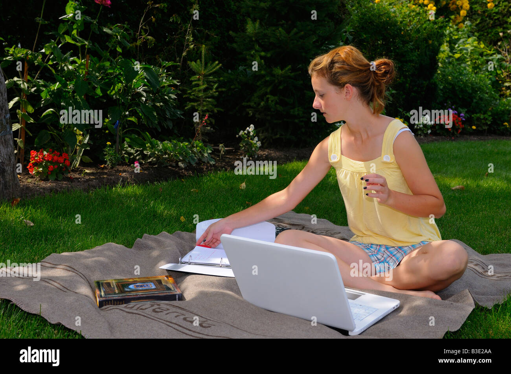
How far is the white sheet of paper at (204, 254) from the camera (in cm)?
288.3
